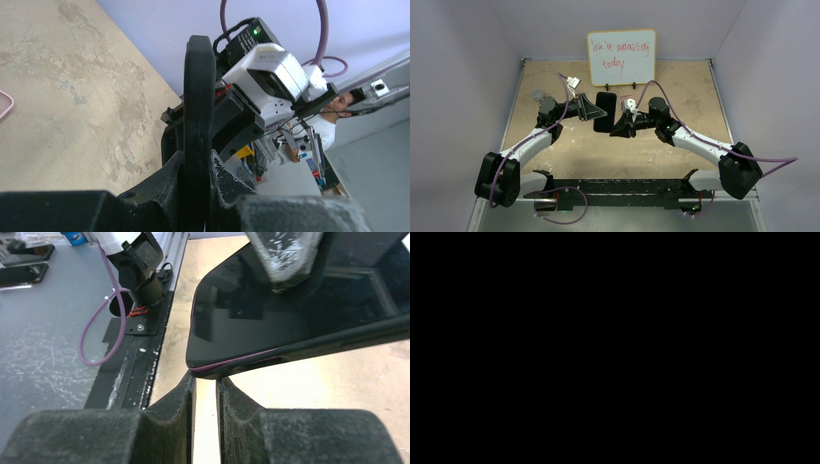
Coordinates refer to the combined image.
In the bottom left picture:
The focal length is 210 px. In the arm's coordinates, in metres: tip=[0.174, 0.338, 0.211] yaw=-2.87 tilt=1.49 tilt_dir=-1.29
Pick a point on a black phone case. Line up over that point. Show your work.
Black phone case: at (338, 340)
Spot straight below the gripper: (206, 372)
Error right in the image ≈ 0.052 m
Error up in the image ≈ -0.032 m (measured parallel to the ground, though from here the point appears above the landing spot)
Image right, in the arm's axes = (cos(yaw), sin(yaw)) = (cos(-2.87), sin(-2.87)) = (-0.963, -0.268)
Image up, in the arm's axes = (-sin(yaw), cos(yaw)) = (0.268, -0.963)
Move = error right × image right + error up × image up = 0.052 × (-0.963, -0.268) + (-0.032) × (0.268, -0.963) = (-0.059, 0.017) m
New position = tip + move = (0.174, 0.338) + (-0.059, 0.017) = (0.115, 0.355) m
Distance to move = √((-0.059)² + 0.017²) = 0.061 m
Lined up to begin with (within 0.02 m)? 0.061 ≥ 0.02, so no
